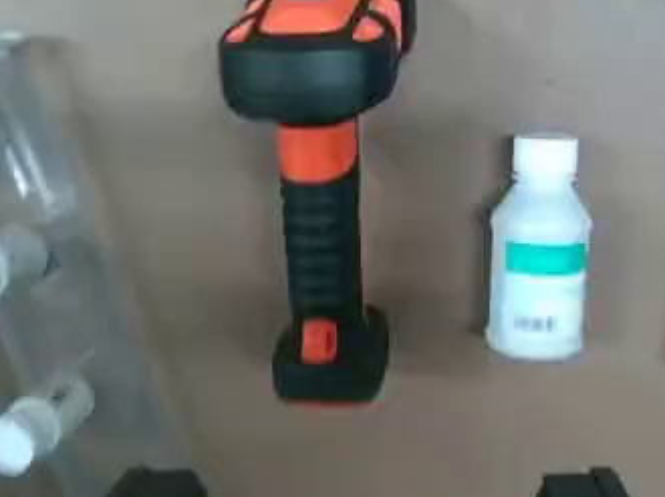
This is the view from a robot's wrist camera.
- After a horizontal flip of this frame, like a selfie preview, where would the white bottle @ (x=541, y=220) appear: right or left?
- Left.
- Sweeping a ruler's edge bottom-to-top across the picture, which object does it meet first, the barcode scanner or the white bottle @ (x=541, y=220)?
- The white bottle.
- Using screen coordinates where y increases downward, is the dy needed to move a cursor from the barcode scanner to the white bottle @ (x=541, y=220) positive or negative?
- Positive.
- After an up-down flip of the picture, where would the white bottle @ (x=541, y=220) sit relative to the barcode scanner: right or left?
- Right.
